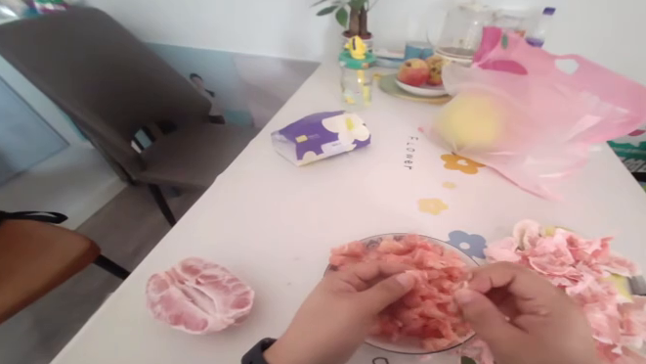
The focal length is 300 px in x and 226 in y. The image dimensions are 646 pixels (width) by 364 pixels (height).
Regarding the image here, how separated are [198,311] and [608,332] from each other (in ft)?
1.407

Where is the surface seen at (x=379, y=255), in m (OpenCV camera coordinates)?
(0.068, 0.116, 0.350)

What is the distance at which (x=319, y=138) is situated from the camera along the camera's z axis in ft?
2.027

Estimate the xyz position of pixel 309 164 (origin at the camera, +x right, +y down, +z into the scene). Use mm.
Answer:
(-21, -39, 621)

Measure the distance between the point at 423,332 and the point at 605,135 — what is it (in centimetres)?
47.4

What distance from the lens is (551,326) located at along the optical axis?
14.6 cm

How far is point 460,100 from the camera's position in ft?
1.965

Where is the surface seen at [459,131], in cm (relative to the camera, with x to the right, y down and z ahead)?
(26.2, -12.5, 59.0)

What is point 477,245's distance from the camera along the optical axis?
40.9 centimetres

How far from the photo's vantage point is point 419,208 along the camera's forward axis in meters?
0.496

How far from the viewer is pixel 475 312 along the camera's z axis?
6.76 inches

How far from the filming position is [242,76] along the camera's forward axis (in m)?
1.472

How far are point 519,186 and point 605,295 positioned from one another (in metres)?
0.288

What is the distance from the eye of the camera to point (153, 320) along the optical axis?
319mm

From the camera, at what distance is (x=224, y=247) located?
0.443 metres
